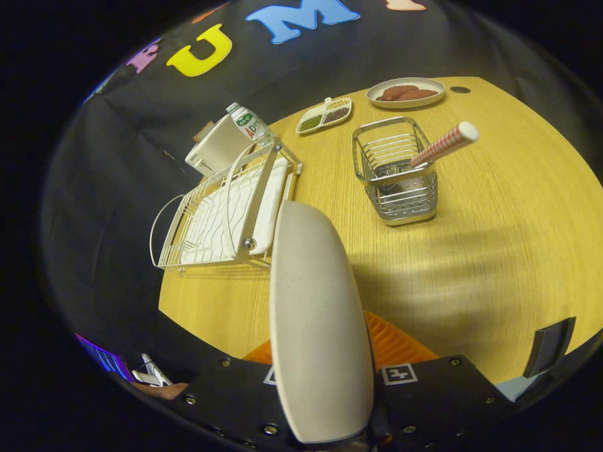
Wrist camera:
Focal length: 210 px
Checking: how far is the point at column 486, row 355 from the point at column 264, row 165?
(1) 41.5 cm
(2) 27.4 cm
1

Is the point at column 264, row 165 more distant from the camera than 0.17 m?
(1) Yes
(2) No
1

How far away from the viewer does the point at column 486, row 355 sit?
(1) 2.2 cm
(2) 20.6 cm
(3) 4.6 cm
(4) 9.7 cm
4

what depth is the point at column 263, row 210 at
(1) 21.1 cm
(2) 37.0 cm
2

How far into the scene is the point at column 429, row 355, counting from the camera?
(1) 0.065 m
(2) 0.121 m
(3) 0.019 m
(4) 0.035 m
1

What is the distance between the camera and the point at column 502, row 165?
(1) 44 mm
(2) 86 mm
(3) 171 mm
3

